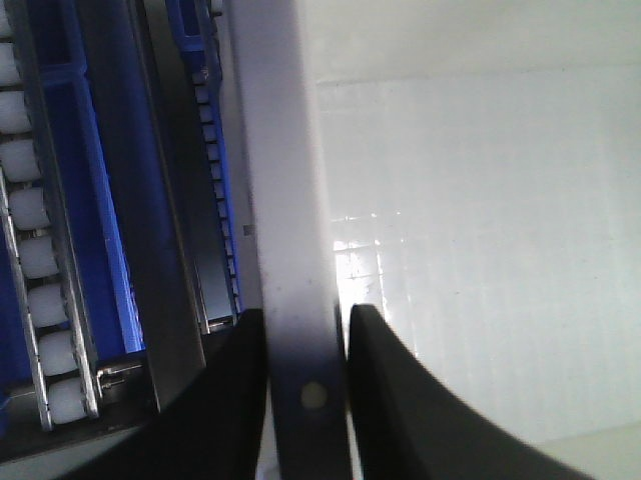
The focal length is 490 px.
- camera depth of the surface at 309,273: 9.8 cm
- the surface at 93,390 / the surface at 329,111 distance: 24.8 cm
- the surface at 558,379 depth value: 33.5 cm
